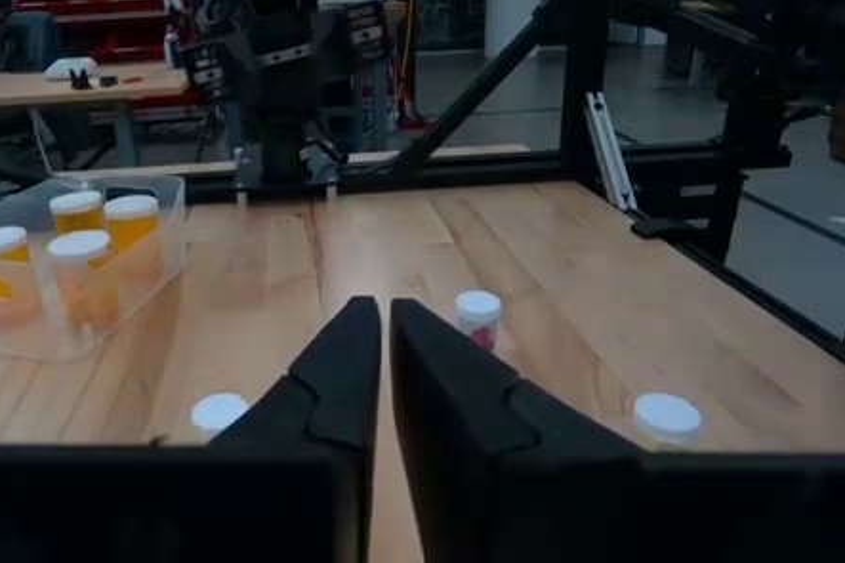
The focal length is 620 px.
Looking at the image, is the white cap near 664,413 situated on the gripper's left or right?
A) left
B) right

B) right

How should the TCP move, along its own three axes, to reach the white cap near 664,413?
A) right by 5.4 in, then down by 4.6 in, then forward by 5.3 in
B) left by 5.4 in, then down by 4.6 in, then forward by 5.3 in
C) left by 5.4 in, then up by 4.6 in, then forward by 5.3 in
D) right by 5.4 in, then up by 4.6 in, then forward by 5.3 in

A) right by 5.4 in, then down by 4.6 in, then forward by 5.3 in

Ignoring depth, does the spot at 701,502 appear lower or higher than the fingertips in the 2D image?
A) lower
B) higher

A) lower

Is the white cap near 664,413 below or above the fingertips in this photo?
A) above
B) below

B) below

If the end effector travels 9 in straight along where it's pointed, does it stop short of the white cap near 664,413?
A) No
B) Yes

A) No

